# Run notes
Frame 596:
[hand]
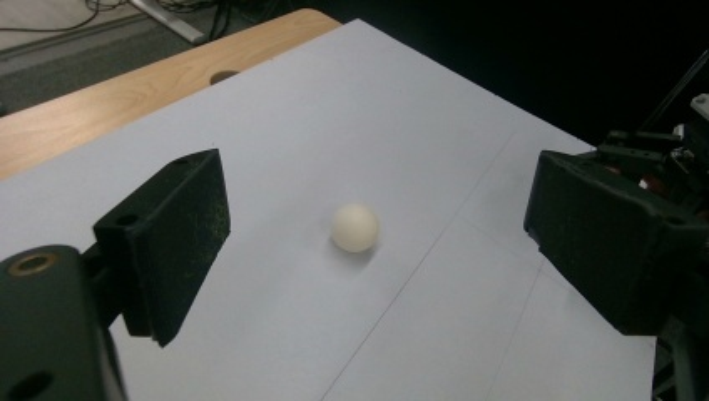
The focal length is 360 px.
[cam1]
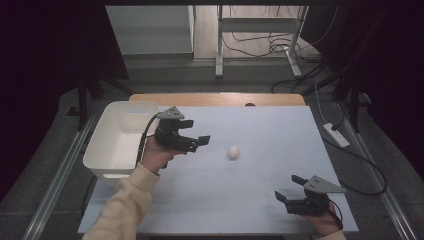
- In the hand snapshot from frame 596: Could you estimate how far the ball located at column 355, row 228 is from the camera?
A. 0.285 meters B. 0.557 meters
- A. 0.285 meters
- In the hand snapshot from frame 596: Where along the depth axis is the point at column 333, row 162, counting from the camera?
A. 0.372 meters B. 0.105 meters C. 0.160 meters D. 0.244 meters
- A. 0.372 meters
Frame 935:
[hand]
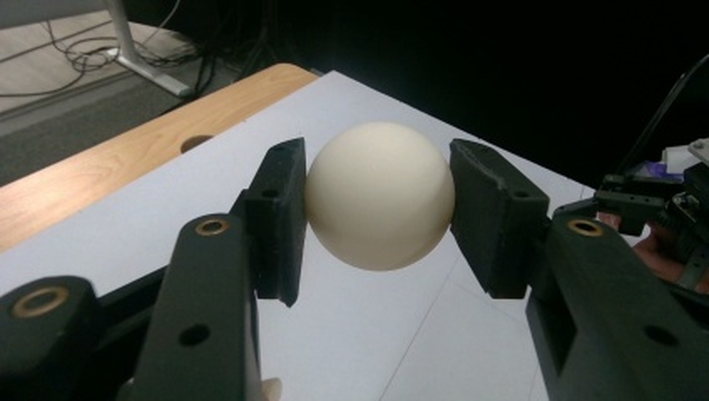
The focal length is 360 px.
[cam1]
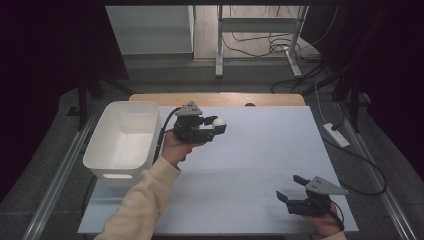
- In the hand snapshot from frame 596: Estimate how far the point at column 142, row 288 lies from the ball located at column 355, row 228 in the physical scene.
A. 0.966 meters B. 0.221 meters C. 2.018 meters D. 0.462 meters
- B. 0.221 meters
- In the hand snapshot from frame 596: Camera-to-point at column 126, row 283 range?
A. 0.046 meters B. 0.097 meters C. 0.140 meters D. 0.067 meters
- D. 0.067 meters
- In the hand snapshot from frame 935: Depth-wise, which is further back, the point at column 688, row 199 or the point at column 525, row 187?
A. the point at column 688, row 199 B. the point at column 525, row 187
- A. the point at column 688, row 199
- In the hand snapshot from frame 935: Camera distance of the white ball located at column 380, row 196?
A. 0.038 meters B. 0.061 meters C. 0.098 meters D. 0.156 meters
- C. 0.098 meters
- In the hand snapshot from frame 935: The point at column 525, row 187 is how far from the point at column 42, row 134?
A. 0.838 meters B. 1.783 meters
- B. 1.783 meters
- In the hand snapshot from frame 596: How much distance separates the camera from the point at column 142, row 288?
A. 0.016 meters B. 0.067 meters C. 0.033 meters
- B. 0.067 meters
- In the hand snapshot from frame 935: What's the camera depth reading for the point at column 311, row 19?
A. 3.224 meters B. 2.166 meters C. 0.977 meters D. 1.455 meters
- D. 1.455 meters
